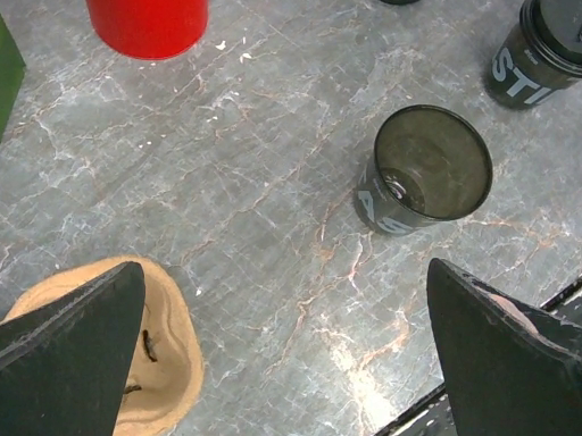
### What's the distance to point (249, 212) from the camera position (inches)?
16.0

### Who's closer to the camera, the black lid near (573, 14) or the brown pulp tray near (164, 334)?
brown pulp tray

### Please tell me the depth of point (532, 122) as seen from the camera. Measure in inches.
19.3

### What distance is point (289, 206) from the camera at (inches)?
16.3

